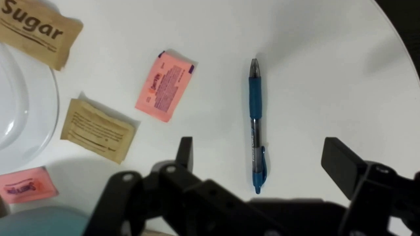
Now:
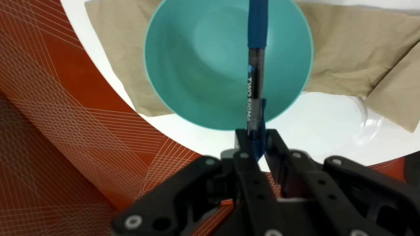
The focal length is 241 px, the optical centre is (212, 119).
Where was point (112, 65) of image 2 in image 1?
out of view
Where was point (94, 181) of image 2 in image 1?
out of view
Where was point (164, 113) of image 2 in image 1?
out of view
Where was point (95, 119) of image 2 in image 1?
out of view
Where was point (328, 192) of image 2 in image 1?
on the gripper
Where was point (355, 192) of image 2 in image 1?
on the gripper
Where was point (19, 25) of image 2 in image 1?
out of view
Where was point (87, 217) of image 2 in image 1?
out of view
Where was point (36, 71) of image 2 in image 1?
out of view
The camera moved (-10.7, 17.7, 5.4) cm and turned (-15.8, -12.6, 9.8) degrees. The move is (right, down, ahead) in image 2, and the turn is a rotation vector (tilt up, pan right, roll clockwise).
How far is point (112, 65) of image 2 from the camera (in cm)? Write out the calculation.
Match in image 1: out of view, so can't triangulate
Estimated depth ≈ 32.4 cm
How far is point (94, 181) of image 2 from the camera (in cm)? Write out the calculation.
Match in image 1: out of view, so can't triangulate
Estimated depth ≈ 87.4 cm
